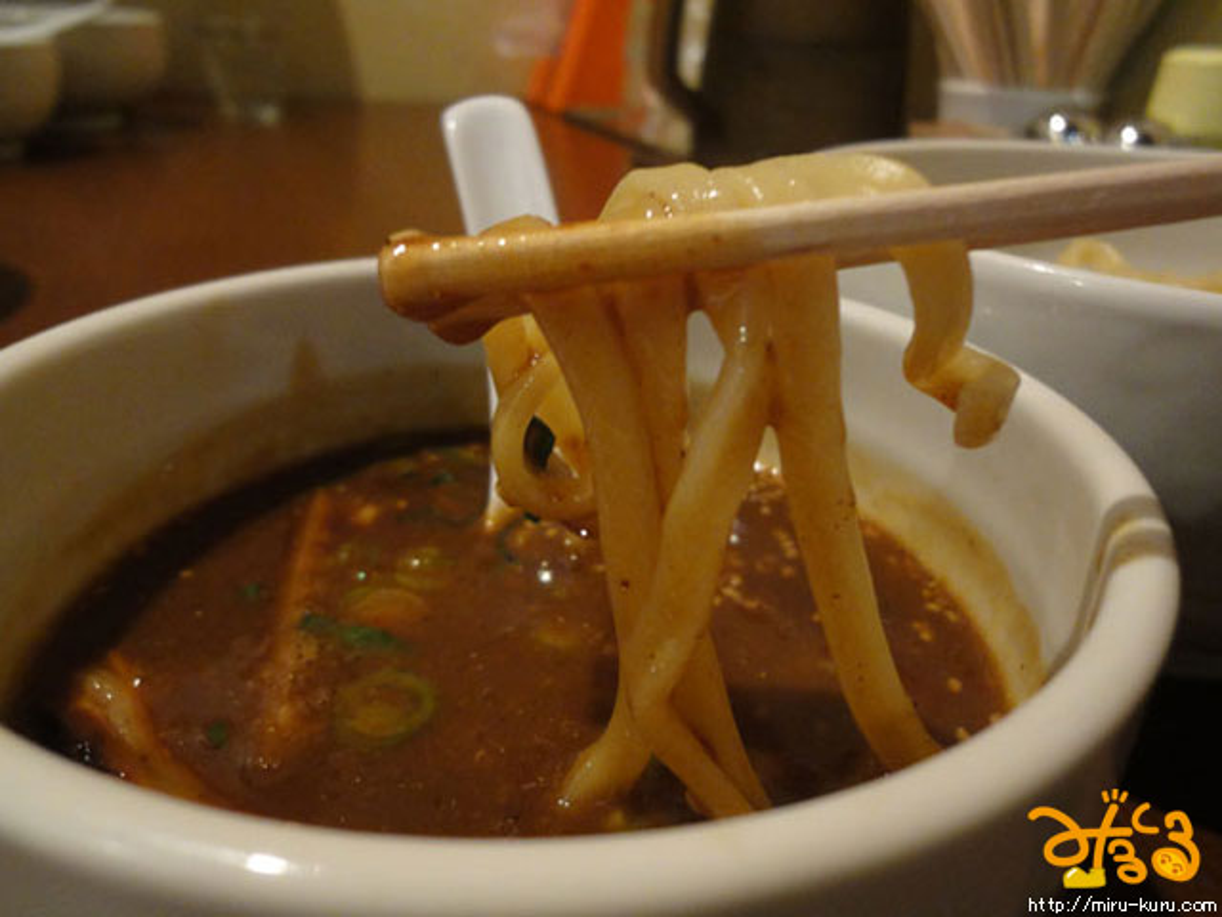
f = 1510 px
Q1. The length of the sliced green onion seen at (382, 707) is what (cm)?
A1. Around 1.3 cm long.

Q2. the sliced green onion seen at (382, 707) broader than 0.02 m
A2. No.

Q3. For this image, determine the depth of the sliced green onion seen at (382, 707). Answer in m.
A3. 0.184 m or so.

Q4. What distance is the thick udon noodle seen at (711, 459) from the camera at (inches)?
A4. Maybe 6.2 in.

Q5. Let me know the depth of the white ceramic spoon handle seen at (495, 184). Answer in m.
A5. It's 0.244 m away.

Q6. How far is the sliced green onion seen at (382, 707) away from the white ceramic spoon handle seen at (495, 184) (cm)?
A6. Around 9.6 cm.

